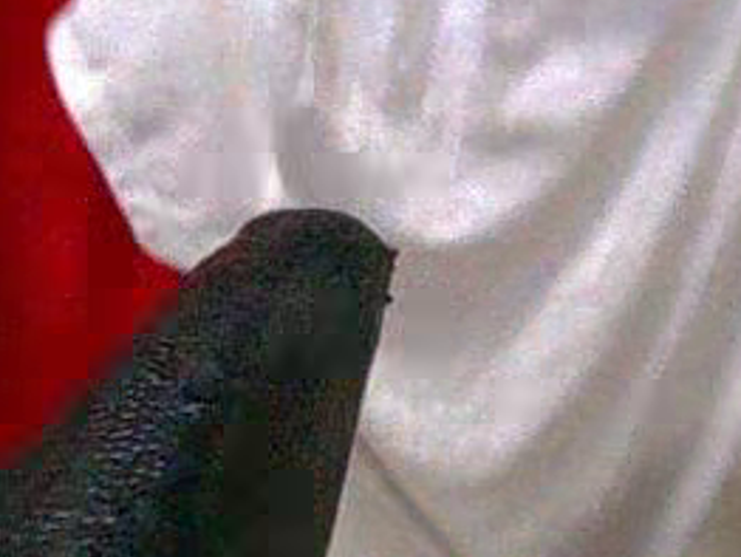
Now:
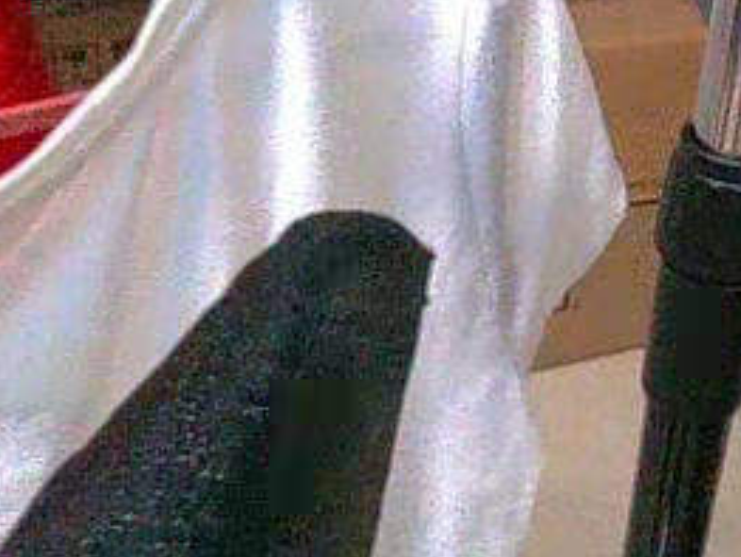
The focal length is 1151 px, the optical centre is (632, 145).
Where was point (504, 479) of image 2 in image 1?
out of view
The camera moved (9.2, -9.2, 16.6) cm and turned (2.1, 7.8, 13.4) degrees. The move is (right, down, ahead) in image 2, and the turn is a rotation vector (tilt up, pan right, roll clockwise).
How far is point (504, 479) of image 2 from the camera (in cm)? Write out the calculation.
Same point in image 1: out of view, so can't triangulate
Depth by eye ≈ 44.7 cm
